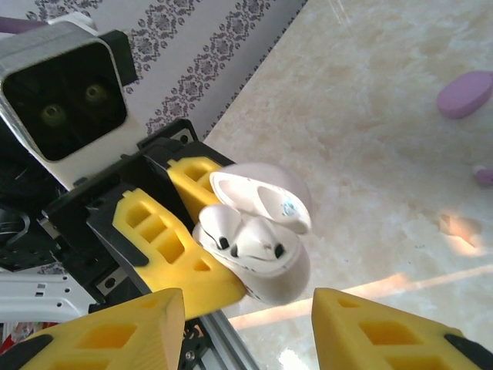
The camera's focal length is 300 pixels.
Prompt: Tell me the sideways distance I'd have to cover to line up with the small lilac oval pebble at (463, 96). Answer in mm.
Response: right 257 millimetres

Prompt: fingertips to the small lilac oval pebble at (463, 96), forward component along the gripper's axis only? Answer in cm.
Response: ~29.7 centimetres

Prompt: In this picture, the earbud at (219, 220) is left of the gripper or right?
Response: left

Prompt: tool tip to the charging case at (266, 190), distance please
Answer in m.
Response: ~0.037 metres

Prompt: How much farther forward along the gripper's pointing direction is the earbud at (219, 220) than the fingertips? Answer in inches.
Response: ~1.0 inches

